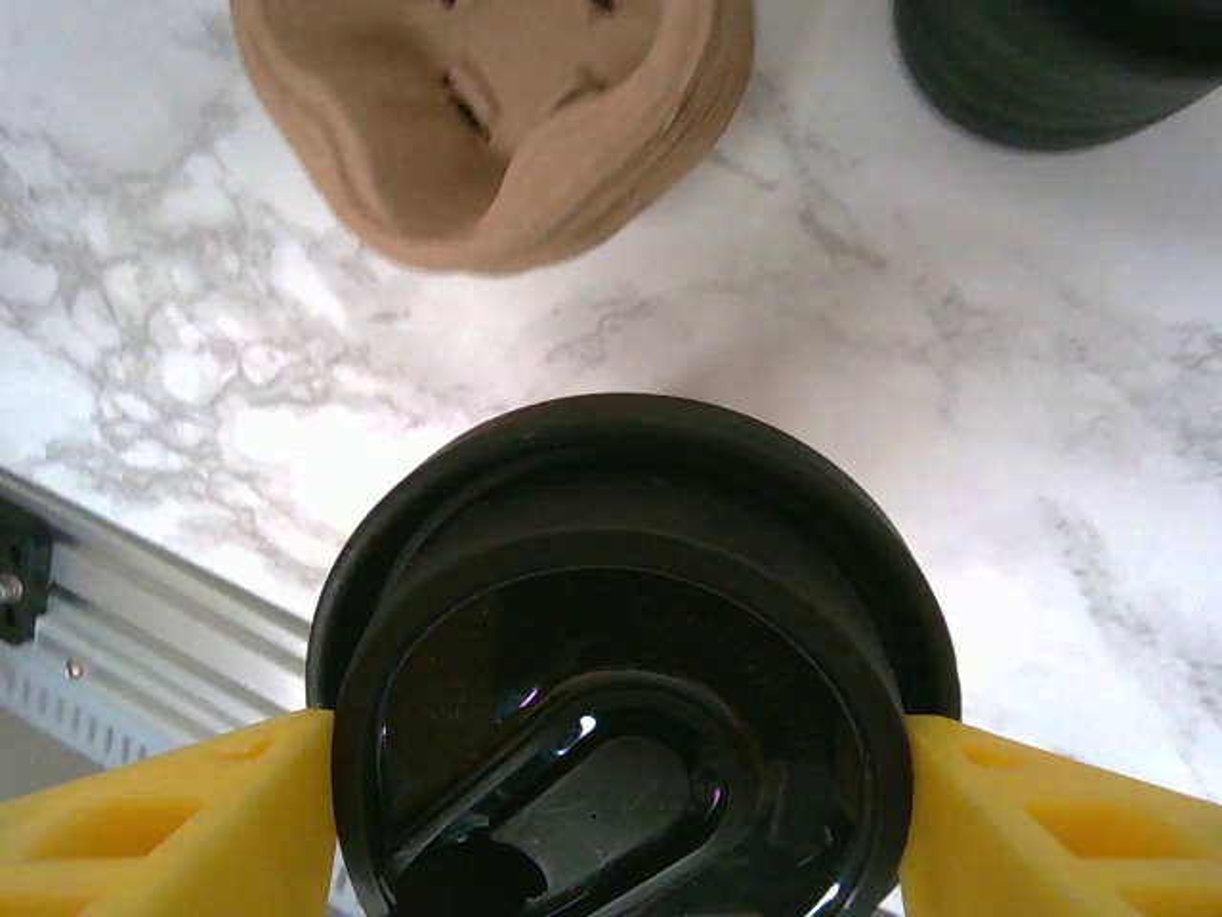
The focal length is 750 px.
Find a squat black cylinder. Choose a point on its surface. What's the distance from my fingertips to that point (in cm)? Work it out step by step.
Where the fingertips would meet: at (615, 755), depth ~ 9.3 cm
Squat black cylinder: at (625, 648), depth ~ 8.5 cm
Ahead = object depth - fingertip depth = 8.5 - 9.3 = -0.8 cm
Right of the fingertips ~ 0.1 cm
Down from the fingertips ~ -1.5 cm
Total distance = sqrt(ahead**2 + right**2 + down**2) = sqrt((-0.8)**2 + 0.1**2 + (-1.5)**2) = 1.7 cm
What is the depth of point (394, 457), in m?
0.289
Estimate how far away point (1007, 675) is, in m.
0.238
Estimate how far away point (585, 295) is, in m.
0.252
